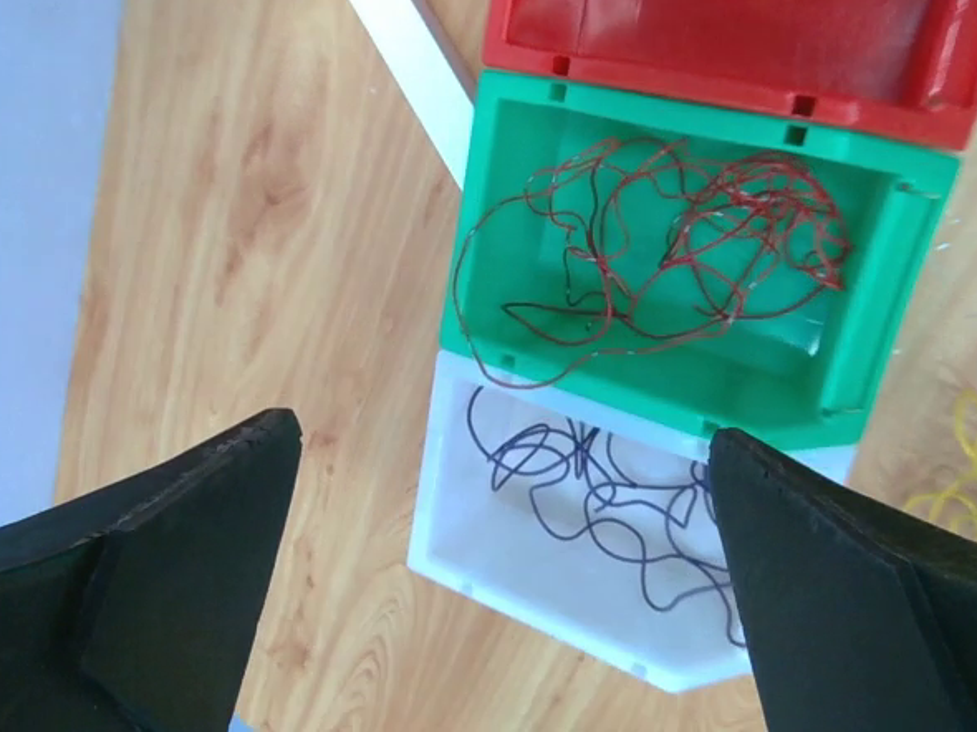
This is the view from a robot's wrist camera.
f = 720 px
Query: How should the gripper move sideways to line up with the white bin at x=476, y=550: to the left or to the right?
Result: left
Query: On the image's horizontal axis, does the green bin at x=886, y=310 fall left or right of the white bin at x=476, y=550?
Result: right
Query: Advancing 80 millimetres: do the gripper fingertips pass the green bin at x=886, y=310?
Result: no
